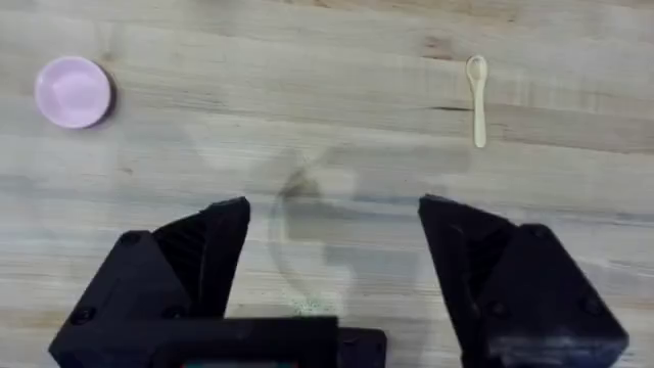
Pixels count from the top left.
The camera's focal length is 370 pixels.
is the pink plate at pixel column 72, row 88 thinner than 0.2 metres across yep
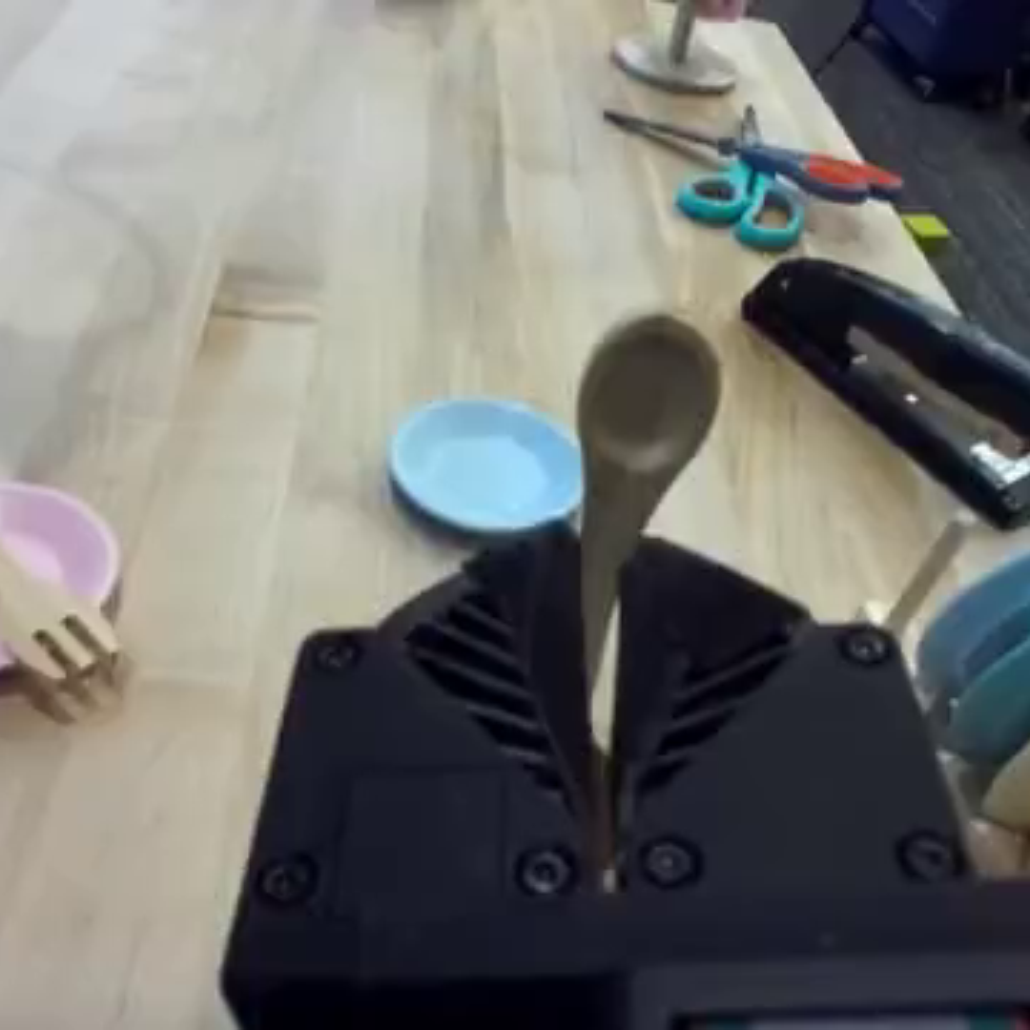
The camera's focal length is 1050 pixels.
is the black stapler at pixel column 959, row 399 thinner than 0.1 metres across yep
